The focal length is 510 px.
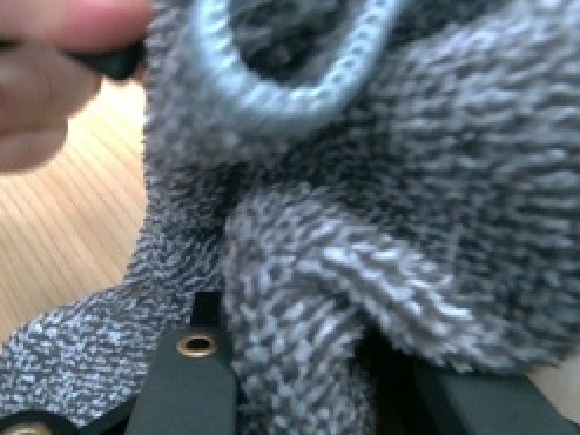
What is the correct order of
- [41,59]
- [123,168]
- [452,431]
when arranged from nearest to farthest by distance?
[452,431] → [41,59] → [123,168]

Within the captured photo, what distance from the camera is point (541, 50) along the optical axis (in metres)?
0.063

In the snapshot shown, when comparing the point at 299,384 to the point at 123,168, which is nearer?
the point at 299,384

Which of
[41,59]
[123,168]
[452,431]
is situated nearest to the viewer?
[452,431]

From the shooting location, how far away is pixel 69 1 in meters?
0.085

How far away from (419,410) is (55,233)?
0.184m

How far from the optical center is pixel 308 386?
0.224ft

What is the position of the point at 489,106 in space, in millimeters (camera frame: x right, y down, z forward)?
(24, -14, 65)

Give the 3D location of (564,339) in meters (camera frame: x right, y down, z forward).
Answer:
(0.036, 0.016, 0.069)

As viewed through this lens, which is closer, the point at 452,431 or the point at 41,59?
the point at 452,431

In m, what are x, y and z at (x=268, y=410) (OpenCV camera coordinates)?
(-0.003, 0.026, 0.068)

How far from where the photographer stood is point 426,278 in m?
0.071

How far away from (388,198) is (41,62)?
0.257ft

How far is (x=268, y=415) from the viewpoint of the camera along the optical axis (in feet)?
0.223

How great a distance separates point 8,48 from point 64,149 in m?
0.152

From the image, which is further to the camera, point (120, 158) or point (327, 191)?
point (120, 158)

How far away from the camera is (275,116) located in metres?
0.067

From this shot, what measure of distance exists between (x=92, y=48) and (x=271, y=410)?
7.0 cm

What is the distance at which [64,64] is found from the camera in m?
0.108

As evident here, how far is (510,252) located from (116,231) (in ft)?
0.579

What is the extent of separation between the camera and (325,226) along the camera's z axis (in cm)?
7.4

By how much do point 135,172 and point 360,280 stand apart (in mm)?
187

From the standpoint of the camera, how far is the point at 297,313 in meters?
0.070
